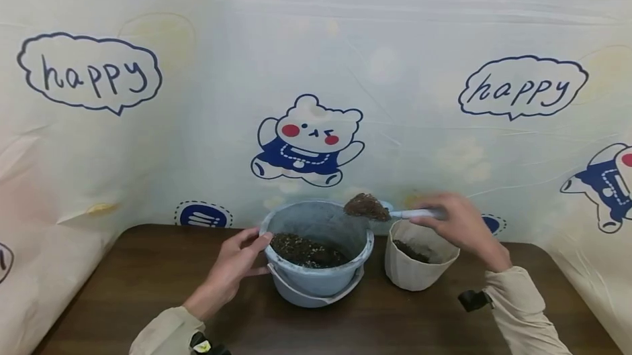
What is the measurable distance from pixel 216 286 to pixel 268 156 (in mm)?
273

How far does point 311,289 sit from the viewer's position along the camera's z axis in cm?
52.2

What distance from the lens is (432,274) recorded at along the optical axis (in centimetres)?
58.0

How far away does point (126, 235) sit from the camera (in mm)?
750

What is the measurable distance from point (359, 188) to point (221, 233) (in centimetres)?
34.6

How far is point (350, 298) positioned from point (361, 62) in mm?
469

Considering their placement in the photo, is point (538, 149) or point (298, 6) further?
point (538, 149)

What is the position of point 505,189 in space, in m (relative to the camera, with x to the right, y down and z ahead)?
(0.402, 0.029, 0.638)

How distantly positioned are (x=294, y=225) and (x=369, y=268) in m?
0.216

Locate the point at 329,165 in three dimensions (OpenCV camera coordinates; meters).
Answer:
(0.026, -0.025, 0.602)

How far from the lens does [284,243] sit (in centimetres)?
59.4

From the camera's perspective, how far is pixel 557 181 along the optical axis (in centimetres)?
62.0

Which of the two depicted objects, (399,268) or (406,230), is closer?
(399,268)

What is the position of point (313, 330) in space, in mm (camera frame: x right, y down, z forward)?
(-4, 302, 546)

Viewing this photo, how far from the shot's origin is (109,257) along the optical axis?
68.0 cm

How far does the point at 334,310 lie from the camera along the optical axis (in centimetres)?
57.5

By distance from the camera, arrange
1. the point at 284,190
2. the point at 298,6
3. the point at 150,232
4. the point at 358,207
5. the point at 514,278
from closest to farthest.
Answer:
the point at 514,278
the point at 298,6
the point at 358,207
the point at 284,190
the point at 150,232

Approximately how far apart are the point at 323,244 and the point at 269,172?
0.207 meters

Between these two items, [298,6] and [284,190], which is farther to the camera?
[284,190]

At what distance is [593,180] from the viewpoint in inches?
23.60

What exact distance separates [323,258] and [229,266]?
266mm

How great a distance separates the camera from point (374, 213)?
505 mm

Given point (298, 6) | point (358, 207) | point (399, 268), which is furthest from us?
point (399, 268)
